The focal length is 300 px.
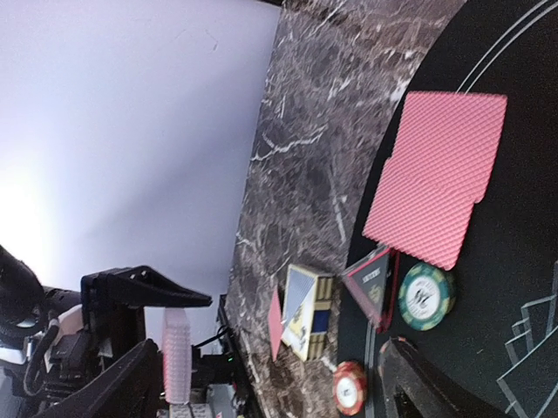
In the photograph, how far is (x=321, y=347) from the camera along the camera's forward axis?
276 mm

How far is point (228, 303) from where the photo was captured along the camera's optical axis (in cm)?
64.6

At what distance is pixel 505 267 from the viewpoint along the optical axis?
4.78 inches

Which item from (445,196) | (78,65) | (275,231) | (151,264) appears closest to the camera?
(445,196)

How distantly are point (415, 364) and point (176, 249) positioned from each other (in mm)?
627

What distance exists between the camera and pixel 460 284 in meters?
0.147

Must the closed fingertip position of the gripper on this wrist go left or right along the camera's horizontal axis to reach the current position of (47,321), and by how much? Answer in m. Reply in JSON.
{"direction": "left", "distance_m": 0.192}

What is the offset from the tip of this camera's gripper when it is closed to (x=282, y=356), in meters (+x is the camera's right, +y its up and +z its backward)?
(0.015, -0.142, -0.267)

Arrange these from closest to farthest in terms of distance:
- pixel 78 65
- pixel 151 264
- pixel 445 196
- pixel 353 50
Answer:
1. pixel 445 196
2. pixel 353 50
3. pixel 78 65
4. pixel 151 264

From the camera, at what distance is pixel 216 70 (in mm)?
568

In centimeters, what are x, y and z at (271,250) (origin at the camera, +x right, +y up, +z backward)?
(0.1, -6.1, -44.0)

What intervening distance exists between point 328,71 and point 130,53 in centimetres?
42.8

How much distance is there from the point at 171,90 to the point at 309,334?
0.521 m

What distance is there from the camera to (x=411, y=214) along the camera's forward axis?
0.187 m

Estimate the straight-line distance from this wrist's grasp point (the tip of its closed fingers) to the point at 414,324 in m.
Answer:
0.117

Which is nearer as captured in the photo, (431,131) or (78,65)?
(431,131)

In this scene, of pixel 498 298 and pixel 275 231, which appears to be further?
pixel 275 231

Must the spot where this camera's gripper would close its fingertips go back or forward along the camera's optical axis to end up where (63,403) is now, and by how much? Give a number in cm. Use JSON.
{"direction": "back", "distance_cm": 4.3}

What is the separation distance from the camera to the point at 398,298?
19.4 cm

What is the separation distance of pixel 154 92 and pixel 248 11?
10.56 inches

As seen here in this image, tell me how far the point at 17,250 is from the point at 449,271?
2.654 feet

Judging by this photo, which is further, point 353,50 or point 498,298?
point 353,50

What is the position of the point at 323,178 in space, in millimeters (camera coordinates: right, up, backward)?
(57, 34, -321)

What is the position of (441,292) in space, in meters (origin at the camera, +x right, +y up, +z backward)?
(0.099, -0.048, -0.150)

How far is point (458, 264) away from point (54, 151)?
0.691m

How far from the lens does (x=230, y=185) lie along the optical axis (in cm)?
64.0

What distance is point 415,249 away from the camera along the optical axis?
0.174m
